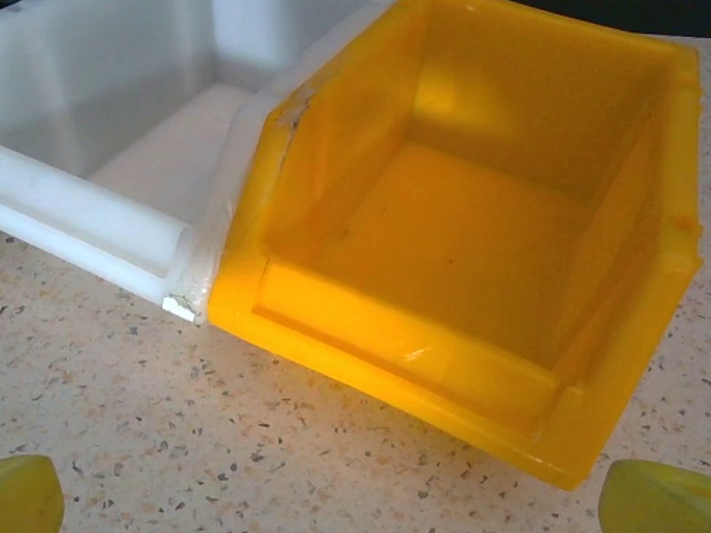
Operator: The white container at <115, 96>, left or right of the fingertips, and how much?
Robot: Best guess: 10.2 centimeters left.
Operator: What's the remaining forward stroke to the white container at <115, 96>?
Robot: That'd be 20.1 centimeters.
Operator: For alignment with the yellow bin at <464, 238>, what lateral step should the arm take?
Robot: 6.0 centimeters right.
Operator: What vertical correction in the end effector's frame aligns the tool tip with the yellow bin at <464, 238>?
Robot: Shift 2.1 centimeters down.
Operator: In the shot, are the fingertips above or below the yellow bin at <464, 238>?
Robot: The fingertips appear below the yellow bin at <464, 238> in the shot.
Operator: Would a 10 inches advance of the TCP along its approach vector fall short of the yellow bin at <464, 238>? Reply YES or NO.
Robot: NO
